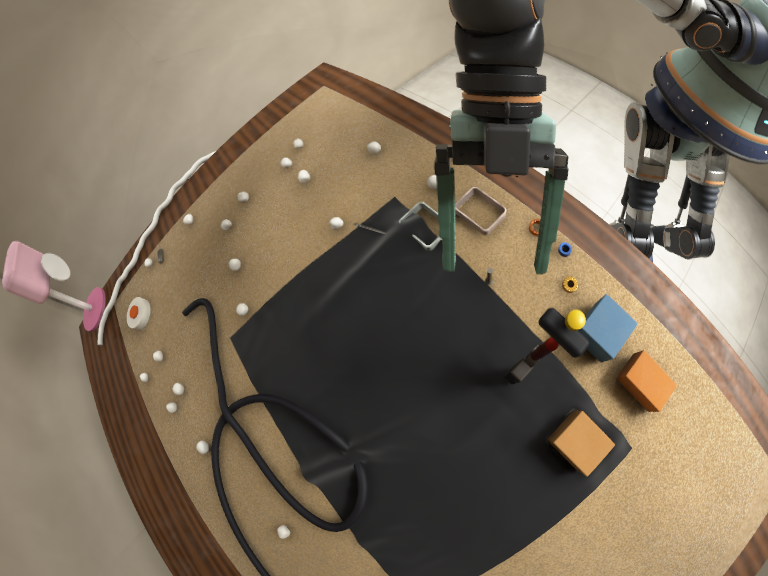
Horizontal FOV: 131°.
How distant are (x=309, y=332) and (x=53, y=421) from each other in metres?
1.189

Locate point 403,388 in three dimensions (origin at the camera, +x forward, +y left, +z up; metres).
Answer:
(0.579, -0.035, -0.179)

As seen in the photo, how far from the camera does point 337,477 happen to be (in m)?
0.545

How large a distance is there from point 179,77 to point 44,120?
1.982 ft

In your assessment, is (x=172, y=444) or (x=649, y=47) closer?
(x=172, y=444)

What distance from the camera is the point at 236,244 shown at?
79.4 cm

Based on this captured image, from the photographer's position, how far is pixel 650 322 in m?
0.491

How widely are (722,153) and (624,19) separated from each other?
47.38 inches

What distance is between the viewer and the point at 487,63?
0.604 ft

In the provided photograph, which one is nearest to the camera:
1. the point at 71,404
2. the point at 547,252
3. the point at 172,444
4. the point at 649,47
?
the point at 547,252

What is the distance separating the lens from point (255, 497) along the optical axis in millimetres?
573

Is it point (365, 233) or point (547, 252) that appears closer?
point (547, 252)

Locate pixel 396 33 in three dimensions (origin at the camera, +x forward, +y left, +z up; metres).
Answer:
(1.546, -0.072, 1.469)

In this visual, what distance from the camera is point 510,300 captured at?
1.906 feet

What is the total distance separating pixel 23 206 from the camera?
787 millimetres

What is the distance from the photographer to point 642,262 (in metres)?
0.536

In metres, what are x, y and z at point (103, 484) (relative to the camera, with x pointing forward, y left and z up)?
(0.780, 1.045, -0.732)

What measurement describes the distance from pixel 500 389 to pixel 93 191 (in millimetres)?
1675

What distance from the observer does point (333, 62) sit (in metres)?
1.467

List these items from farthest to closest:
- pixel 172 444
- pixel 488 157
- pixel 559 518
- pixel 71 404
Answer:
pixel 71 404 > pixel 172 444 > pixel 559 518 > pixel 488 157

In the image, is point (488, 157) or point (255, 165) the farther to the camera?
point (255, 165)

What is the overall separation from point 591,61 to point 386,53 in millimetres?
1307

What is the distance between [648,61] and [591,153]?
751mm
